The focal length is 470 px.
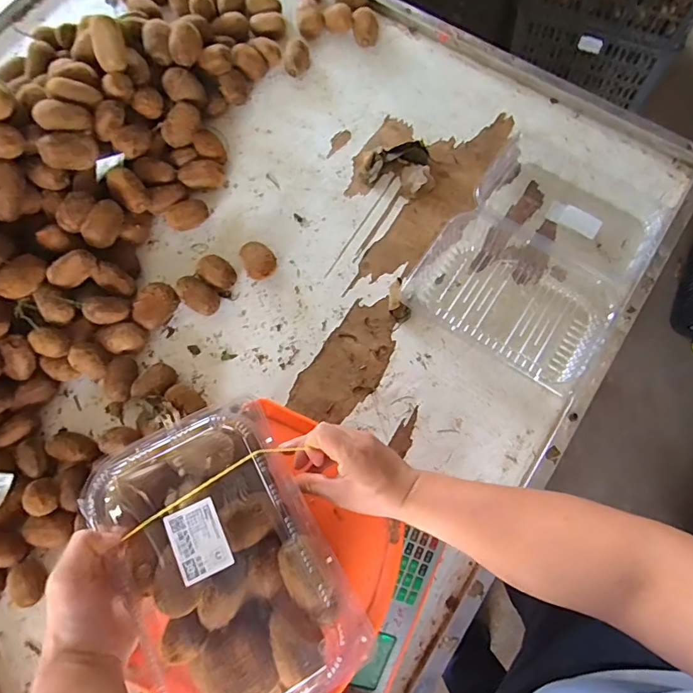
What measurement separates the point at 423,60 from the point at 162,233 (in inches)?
21.30

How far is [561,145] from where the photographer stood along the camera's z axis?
0.762 metres

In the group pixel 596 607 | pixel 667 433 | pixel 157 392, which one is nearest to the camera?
pixel 596 607

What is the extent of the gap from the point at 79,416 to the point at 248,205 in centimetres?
39.6

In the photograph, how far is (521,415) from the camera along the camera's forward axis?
63.3cm

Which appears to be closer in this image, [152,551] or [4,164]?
[152,551]

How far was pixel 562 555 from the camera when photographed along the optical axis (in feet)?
1.169

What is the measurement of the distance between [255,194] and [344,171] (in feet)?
0.490

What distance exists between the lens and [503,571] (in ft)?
1.282

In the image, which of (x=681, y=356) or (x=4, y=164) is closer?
(x=4, y=164)

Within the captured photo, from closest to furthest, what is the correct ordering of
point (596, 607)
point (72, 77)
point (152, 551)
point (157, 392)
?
point (596, 607), point (152, 551), point (157, 392), point (72, 77)

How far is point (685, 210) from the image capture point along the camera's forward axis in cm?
69.8

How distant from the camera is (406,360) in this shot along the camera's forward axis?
669 millimetres

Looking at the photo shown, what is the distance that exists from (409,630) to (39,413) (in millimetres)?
568

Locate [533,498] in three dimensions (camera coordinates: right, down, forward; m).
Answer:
(0.162, 0.131, 0.388)

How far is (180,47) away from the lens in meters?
0.773

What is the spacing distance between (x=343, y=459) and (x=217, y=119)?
0.664m

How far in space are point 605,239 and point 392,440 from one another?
1.507 ft

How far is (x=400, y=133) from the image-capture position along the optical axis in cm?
78.9

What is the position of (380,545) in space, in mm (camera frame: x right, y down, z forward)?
(39, 213, 496)

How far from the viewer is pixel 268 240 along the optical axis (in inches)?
29.48

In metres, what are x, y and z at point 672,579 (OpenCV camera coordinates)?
(0.222, 0.158, 0.296)

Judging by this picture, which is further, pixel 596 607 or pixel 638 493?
pixel 638 493
